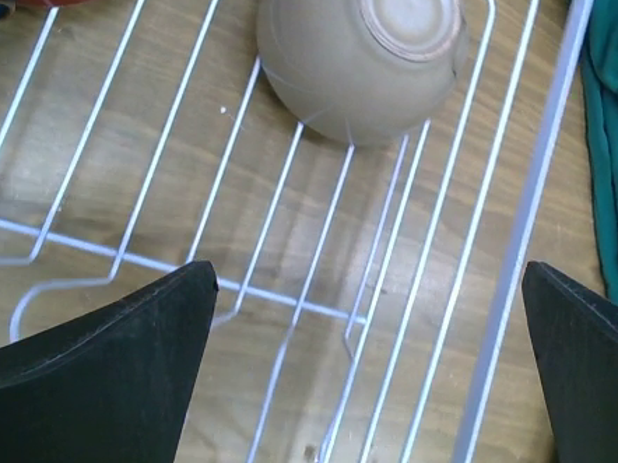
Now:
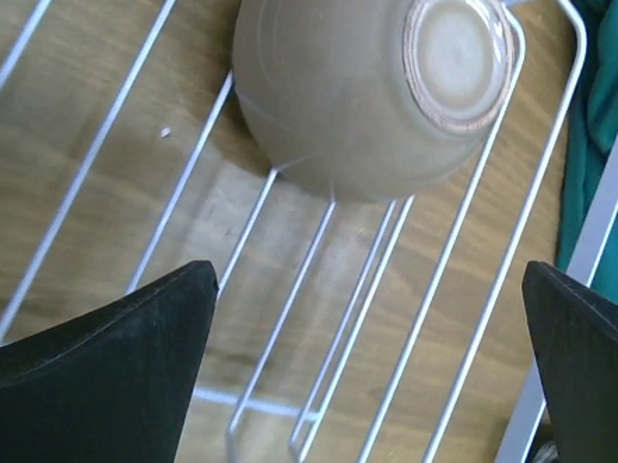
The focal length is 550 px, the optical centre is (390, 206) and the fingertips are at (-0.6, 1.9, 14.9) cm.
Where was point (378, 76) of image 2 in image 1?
[348, 29]
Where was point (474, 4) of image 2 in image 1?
out of view
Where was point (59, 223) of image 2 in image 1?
[150, 176]
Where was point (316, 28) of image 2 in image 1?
[302, 7]
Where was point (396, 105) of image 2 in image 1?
[366, 48]
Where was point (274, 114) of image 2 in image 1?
[290, 79]
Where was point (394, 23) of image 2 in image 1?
out of view
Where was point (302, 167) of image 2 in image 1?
[323, 118]
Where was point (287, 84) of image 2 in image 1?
[290, 51]
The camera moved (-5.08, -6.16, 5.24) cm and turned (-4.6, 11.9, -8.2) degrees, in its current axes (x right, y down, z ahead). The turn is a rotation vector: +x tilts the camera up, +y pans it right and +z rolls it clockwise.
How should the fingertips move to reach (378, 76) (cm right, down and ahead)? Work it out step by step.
Match in image 1: (348, 29)
Lens distortion: small
Without the rotation = (348, 29) rotated by (4.6, -11.9, 8.2) degrees = (258, -41)
Parallax in x = 258 - 378 = -120 px
Pixels from centre = 258 - 390 = -132 px
Depth = (focal length * move right - pixels from centre * move ahead) / parallax = (550 * (-5.08) - (-132) * 5.24) / (-120) = (-2794 - (-691.68)) / (-120) = -2102.32 / (-120) = 17.5 cm
Right of the camera = (x - centre x) * depth / focal length = (378 - 390) * 17.5 / 550 = -0.4 cm
Down from the camera = (y - centre y) * depth / focal length = (76 - 206) * 17.5 / 550 = -4.1 cm
Offset = (right, down, depth) - fingertips = (-0.4, -4.1, 17.5) - (-0.6, 1.9, 14.9) = (0.2, -6.0, 2.6) cm
Is that point where the fingertips would close? no
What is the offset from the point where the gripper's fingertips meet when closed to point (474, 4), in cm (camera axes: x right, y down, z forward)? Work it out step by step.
Match in image 1: out of view, so can't triangulate
Depth by eye ~ 18.5 cm
Right of the camera = (x - centre x) * depth / focal length = (474 - 390) * 18.5 / 550 = 2.8 cm
Down from the camera = (y - centre y) * depth / focal length = (4 - 206) * 18.5 / 550 = -6.8 cm
Offset = (right, down, depth) - fingertips = (2.8, -6.8, 18.5) - (-0.6, 1.9, 14.9) = (3.4, -8.7, 3.6) cm
Is that point where the fingertips would close? no
